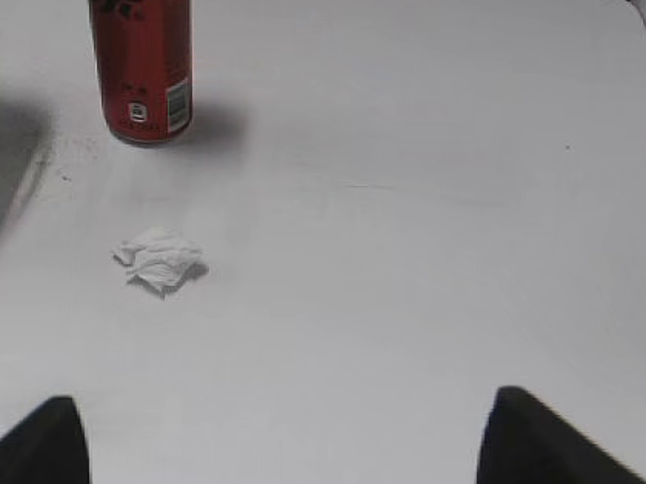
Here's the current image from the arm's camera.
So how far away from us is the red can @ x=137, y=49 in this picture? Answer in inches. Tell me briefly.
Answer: Somewhere near 16.2 in.
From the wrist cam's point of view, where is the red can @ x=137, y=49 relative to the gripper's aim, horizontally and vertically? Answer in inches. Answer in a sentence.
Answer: Translate 3.0 in left and 1.0 in up.
